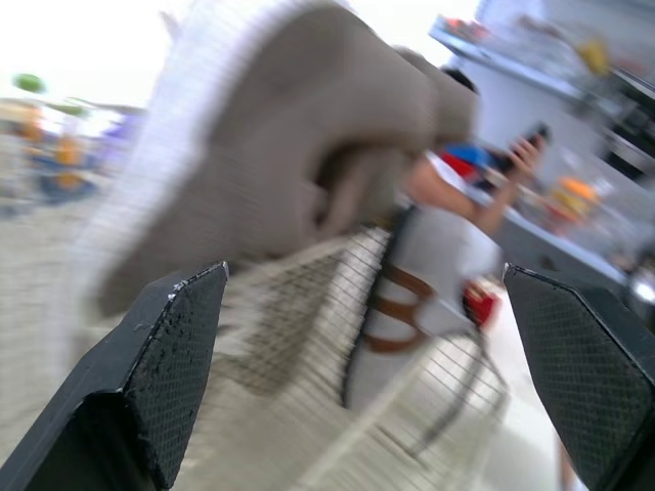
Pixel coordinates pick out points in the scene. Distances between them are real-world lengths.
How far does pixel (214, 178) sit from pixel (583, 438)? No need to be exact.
0.15 m.

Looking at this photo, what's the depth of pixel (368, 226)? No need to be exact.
0.26 m.

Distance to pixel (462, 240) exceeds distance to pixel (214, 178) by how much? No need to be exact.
0.07 m.

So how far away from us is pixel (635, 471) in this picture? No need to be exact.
0.06 m.

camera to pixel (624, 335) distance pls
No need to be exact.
0.06 m.

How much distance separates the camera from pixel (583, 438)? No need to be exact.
0.07 m.

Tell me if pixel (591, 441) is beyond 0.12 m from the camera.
No.

